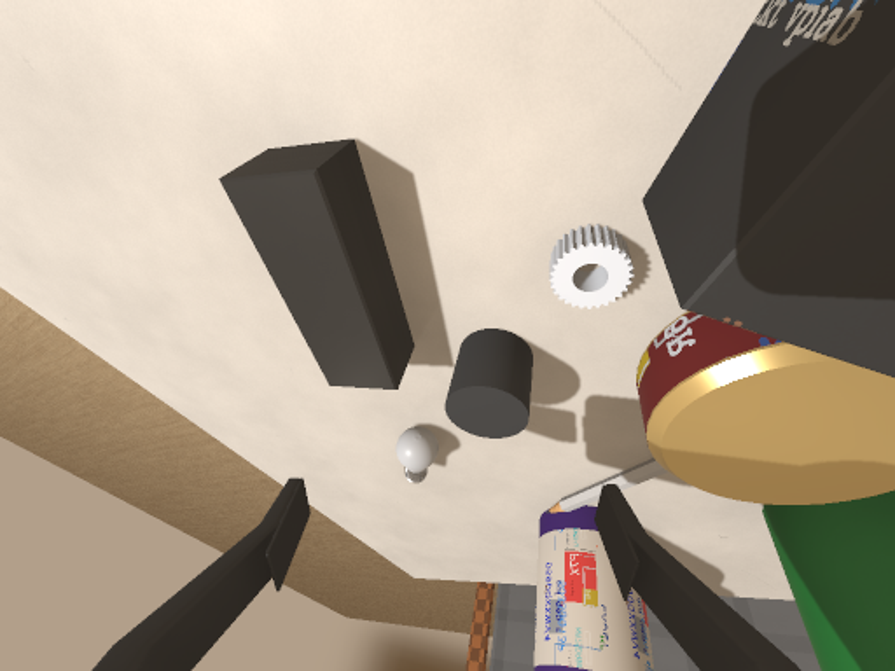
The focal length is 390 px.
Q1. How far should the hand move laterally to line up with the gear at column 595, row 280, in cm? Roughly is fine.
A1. 5 right

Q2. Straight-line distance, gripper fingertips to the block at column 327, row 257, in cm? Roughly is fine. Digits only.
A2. 9

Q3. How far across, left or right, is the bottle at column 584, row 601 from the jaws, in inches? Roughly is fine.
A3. 3 right

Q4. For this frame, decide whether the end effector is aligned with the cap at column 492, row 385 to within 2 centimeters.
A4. Nope.

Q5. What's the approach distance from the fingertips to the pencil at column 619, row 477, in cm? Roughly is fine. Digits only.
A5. 6

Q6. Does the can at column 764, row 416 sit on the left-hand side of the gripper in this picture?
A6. Nope.

